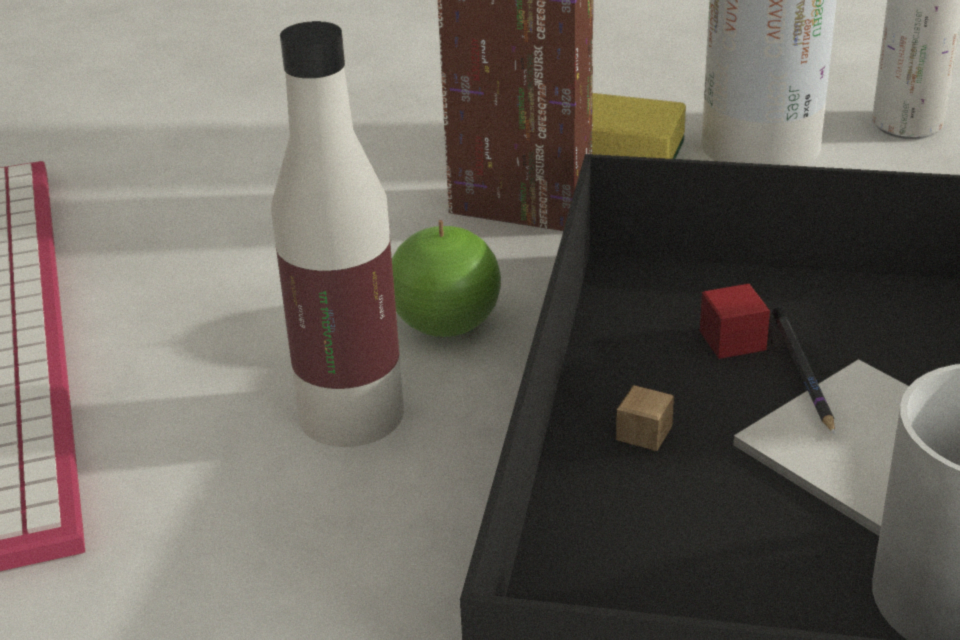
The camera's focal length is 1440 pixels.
(1) depth check: the spot at pixel 847,65 vs the cube @ 644,418, which is farther
A. the cube @ 644,418
B. the spot at pixel 847,65
Solution: B.
(2) Checking: how far is the bottle @ 334,254 from my camera right now?
A. 72.8 cm
B. 42.4 cm
C. 24.7 cm
D. 14.4 cm
Solution: A.
(3) Depth to the spot at pixel 238,13, please.
A. 42.2 cm
B. 133.7 cm
C. 75.1 cm
Solution: B.
(4) Which lies at a shorter distance from the camera: the spot at pixel 822,434 or the spot at pixel 447,135?
A. the spot at pixel 447,135
B. the spot at pixel 822,434
Solution: B.
(5) What depth does the camera see the spot at pixel 947,541 at?
A. 248.8 cm
B. 61.7 cm
C. 124.0 cm
Solution: B.
(6) What is the distance between the camera and the block @ 734,321?
A. 83.5 cm
B. 51.6 cm
Solution: A.
(7) From the viewpoint of this shot, is the pencil @ 804,369 under 200 cm away?
A. Yes
B. No
Solution: A.
(8) Going by depth from the camera, is the spot at pixel 701,636 the nearer one relative to the spot at pixel 333,417?
A. No
B. Yes
Solution: B.
